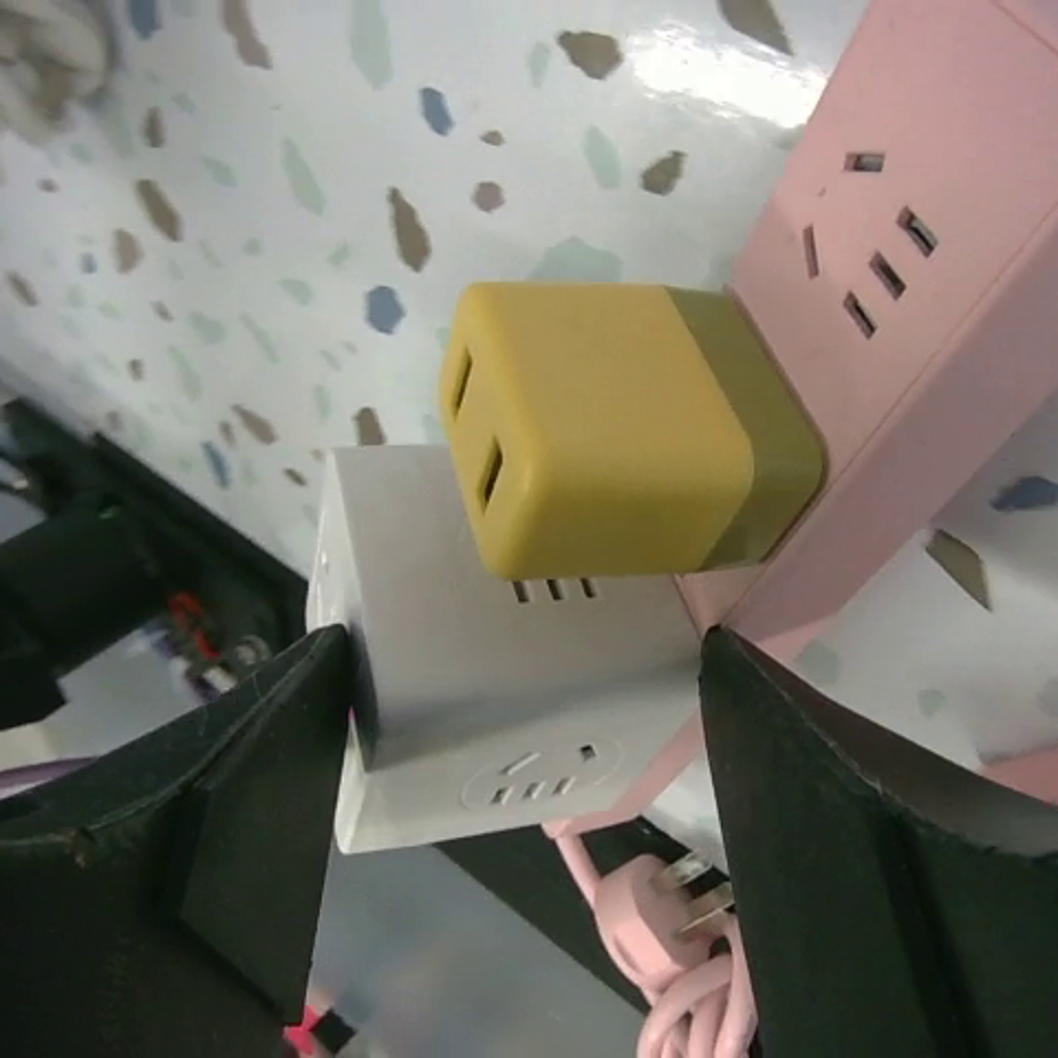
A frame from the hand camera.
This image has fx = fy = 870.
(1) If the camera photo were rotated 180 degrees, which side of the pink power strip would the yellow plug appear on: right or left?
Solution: Right
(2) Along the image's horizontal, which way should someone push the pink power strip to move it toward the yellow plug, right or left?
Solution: Left
